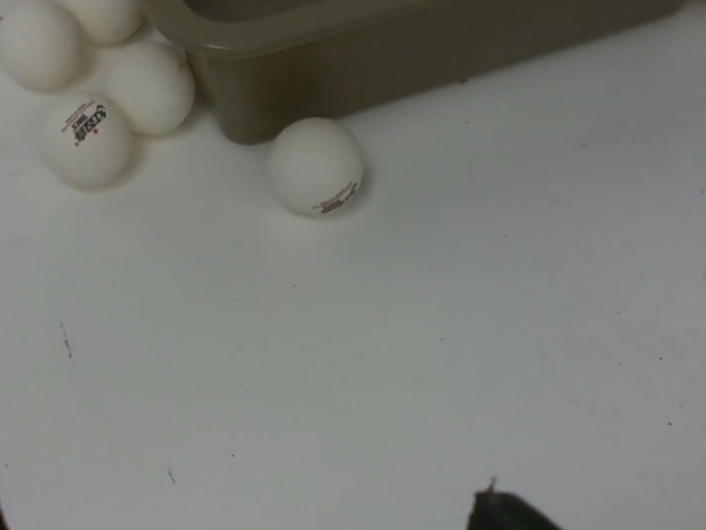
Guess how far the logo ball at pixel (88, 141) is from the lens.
40.9 centimetres
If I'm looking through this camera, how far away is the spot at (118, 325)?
39.5 centimetres
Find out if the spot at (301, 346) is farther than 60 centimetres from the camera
no
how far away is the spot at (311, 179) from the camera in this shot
41.5 centimetres
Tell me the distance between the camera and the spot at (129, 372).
38.3 centimetres
